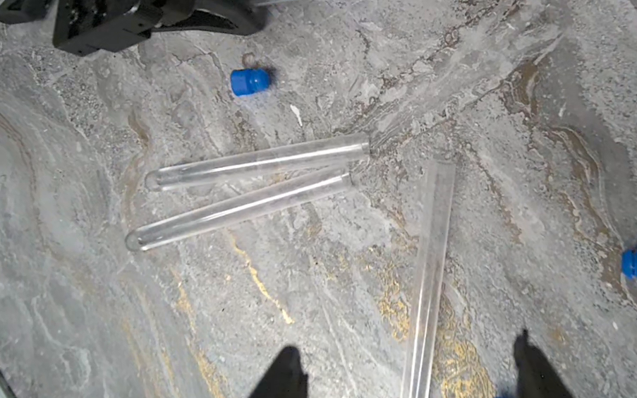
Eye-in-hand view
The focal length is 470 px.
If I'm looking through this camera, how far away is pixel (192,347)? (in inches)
about 12 in
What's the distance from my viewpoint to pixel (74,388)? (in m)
about 0.35 m
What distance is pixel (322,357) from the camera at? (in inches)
about 11 in
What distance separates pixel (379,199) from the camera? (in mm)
about 275 mm
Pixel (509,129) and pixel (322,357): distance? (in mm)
about 155 mm
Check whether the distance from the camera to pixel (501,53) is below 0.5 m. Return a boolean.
true
